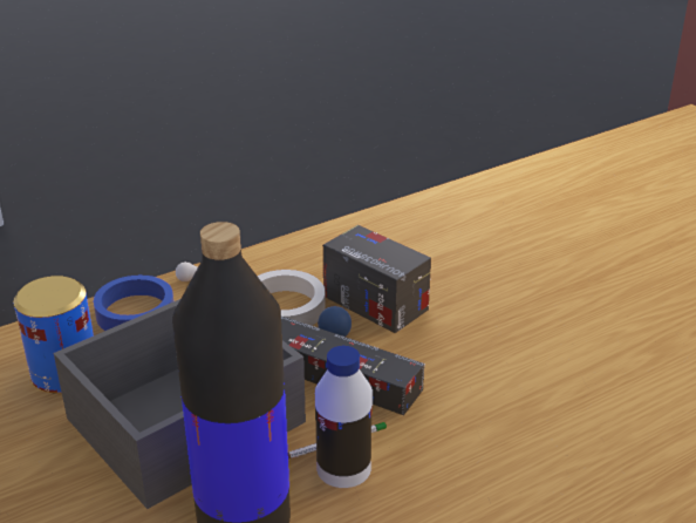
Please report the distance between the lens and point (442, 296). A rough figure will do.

Maybe 1228mm.

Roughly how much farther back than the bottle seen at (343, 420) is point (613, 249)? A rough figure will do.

415mm behind.

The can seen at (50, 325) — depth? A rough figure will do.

Looks like 1018mm.

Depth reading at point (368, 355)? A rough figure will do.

Depth: 1065mm.

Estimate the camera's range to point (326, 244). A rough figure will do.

Point (326, 244) sits about 1185mm away.

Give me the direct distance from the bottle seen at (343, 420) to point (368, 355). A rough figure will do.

Around 167mm.

